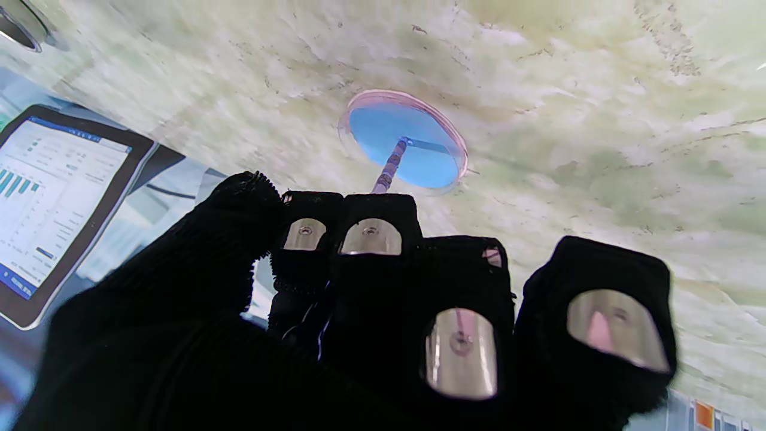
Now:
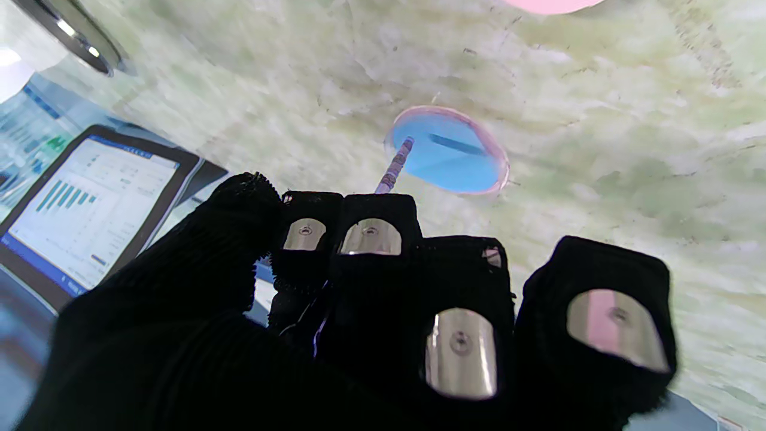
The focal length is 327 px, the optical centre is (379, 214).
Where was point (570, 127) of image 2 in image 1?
[526, 115]
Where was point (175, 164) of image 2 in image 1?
[126, 148]
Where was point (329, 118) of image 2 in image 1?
[280, 100]
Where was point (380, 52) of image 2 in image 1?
[325, 29]
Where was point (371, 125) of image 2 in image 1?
[324, 109]
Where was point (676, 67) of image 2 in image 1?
[634, 52]
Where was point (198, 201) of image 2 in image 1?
[157, 189]
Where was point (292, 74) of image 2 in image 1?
[234, 52]
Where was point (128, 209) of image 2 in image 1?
[76, 197]
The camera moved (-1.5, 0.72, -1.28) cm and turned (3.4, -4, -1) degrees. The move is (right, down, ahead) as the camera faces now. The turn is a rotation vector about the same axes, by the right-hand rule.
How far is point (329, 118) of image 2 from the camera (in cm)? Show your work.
Same point in image 1: (280, 100)
Lens distortion: small
Corrected for the turn = (280, 100) rotated by (-3.4, 4, 1) degrees = (308, 122)
Parallax in x = 308 − 329 = -21 px
Pixels from centre = 308 − 379 = -71 px
Depth = (focal length × move right − pixels from centre × move ahead) ÷ parallax = (327 × (-1.5) − (-71) × (-1.28)) ÷ (-21) = (-490.5 − 90.88) ÷ (-21) = -581.38 ÷ (-21) = 27.7 cm
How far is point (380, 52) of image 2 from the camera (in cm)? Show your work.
Same point in image 1: (325, 29)
Lens distortion: small
Corrected for the turn = (325, 29) rotated by (-3.4, 4, 1) degrees = (352, 55)
Parallax in x = 352 − 380 = -28 px
Pixels from centre = 352 − 379 = -27 px
Depth = (focal length × move right − pixels from centre × move ahead) ÷ parallax = (327 × (-1.5) − (-27) × (-1.28)) ÷ (-28) = (-490.5 − 34.56) ÷ (-28) = -525.06 ÷ (-28) = 18.8 cm
